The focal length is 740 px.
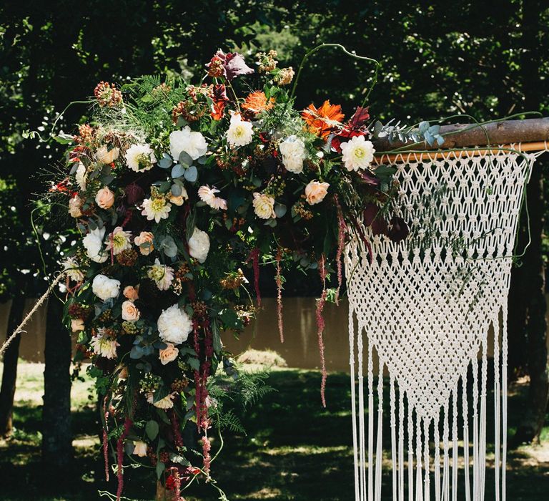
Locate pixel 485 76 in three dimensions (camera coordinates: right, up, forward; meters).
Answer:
(2.26, 1.85, 7.91)

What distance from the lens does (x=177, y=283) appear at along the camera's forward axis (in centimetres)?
254

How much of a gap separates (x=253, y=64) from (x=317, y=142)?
12.5 feet

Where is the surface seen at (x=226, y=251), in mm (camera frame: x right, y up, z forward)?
(-178, -4, 2730)

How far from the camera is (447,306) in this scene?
8.75ft

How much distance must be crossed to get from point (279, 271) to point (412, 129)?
0.68 metres

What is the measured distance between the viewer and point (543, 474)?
6621 millimetres

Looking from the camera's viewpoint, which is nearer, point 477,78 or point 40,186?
point 40,186

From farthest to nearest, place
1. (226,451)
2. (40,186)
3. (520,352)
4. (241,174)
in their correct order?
1. (520,352)
2. (226,451)
3. (40,186)
4. (241,174)

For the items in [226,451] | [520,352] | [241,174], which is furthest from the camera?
[520,352]

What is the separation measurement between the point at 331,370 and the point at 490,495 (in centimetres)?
620

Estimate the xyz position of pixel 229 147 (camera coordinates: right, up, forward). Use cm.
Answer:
(-15, 34, 241)

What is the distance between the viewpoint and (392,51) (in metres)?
7.14

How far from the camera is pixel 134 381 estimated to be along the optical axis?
2523mm

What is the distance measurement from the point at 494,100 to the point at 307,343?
7.46m

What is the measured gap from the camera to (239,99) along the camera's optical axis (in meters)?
2.63

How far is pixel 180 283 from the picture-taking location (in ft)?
8.29

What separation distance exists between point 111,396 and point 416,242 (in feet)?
3.92

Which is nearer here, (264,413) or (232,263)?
(232,263)

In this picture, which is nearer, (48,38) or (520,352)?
(48,38)

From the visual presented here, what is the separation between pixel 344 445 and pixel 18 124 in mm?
4567

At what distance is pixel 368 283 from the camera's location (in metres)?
2.71

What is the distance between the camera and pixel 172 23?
570 cm
